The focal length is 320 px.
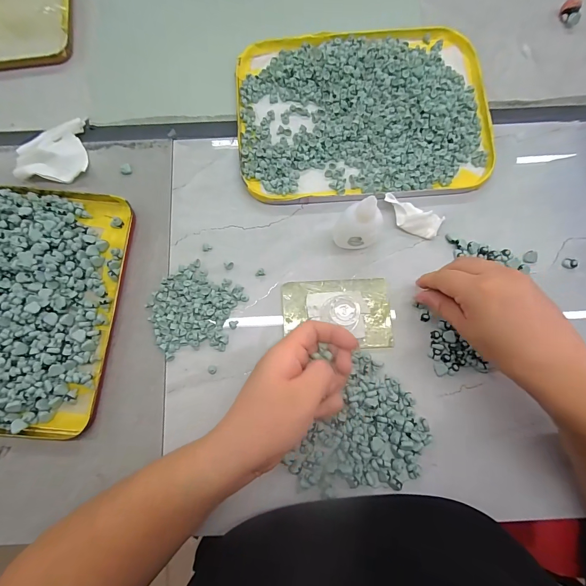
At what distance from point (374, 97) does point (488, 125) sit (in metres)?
0.129

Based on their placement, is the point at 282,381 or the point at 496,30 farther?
the point at 496,30

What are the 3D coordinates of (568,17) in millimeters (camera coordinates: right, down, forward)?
(333, -332, 383)

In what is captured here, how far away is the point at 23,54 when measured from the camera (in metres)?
0.387

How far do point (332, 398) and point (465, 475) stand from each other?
0.158 metres

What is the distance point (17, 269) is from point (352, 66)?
1.331ft

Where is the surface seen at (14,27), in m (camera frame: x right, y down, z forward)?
(-0.347, -0.331, 0.396)

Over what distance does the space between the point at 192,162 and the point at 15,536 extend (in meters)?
0.392

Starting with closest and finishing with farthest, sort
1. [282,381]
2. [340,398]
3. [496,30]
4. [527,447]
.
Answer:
[282,381]
[340,398]
[527,447]
[496,30]

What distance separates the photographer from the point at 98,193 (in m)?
0.335

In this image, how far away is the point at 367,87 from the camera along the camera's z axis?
35.1 centimetres

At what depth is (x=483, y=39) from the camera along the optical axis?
38.3 centimetres

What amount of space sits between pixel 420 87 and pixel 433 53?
2.47 inches

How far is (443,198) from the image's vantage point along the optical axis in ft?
1.109

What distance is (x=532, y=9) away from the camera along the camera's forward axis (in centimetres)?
39.6

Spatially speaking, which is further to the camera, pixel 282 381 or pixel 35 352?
pixel 35 352

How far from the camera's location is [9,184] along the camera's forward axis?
340 millimetres

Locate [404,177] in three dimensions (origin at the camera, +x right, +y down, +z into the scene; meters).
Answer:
(0.117, -0.122, 0.335)

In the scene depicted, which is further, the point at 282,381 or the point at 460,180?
the point at 460,180

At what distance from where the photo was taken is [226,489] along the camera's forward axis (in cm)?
20.0

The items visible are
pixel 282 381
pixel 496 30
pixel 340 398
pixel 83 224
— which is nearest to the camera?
pixel 282 381

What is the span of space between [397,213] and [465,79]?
0.195 m

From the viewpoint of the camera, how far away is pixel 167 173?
353mm
